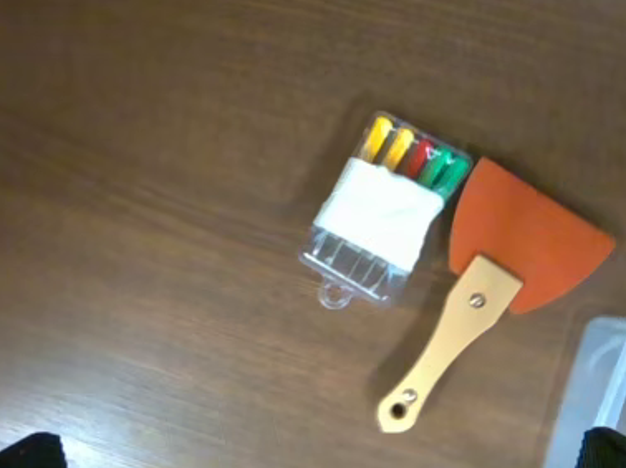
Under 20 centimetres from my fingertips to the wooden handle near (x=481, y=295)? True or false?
false
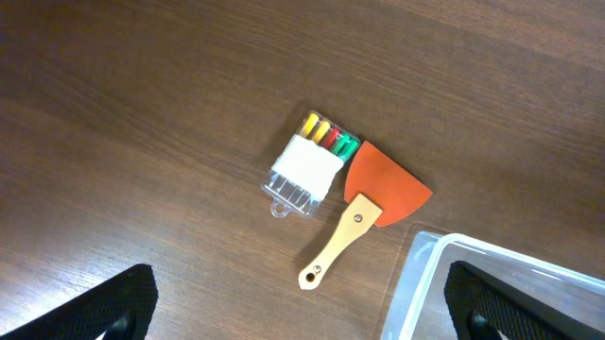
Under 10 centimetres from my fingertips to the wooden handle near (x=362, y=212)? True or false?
false
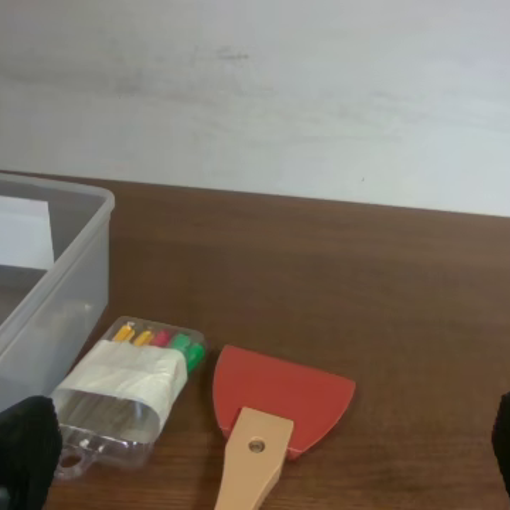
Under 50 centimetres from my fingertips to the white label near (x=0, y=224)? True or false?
true
